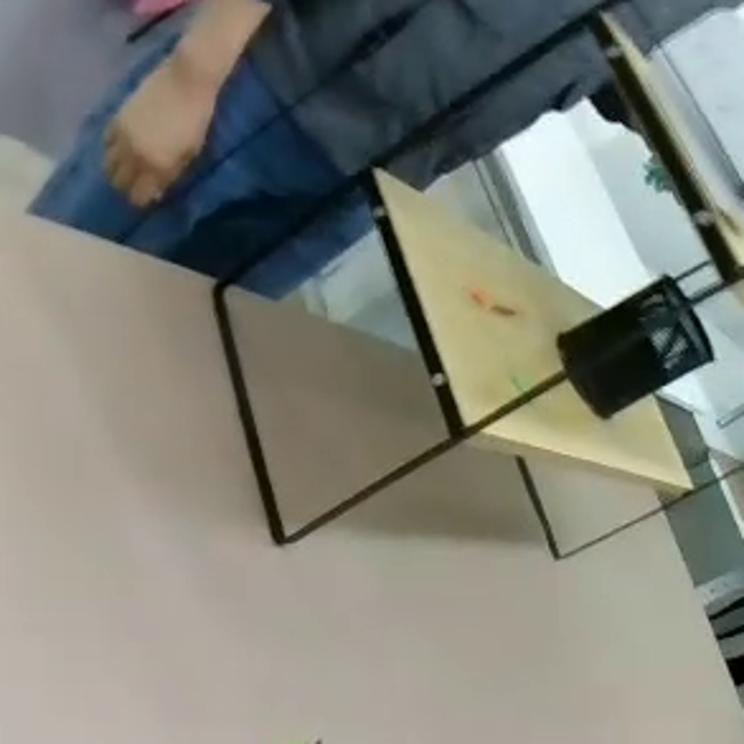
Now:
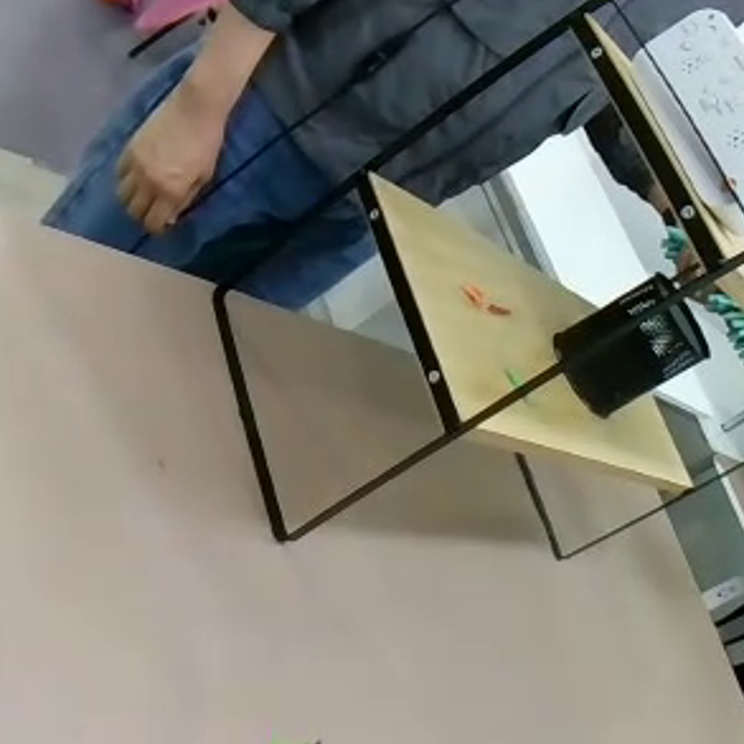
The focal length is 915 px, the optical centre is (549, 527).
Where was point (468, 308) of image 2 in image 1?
[472, 309]
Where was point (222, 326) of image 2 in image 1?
[221, 324]
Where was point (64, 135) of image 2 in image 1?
[58, 119]
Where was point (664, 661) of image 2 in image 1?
[659, 662]
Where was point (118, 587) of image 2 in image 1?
[114, 593]
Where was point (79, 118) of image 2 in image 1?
[76, 102]
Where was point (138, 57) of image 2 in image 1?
[136, 41]
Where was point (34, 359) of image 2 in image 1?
[29, 357]
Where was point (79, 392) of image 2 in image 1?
[75, 391]
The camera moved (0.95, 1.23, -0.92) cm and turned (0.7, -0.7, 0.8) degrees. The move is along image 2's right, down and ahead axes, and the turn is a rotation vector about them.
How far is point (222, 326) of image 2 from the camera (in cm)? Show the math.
Same point in image 1: (221, 324)
Lens distortion: too large to triangulate
Depth by eye ≈ 67.9 cm
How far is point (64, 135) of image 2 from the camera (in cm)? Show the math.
Same point in image 1: (58, 119)
Lens distortion: too large to triangulate
Depth by eye ≈ 147.5 cm
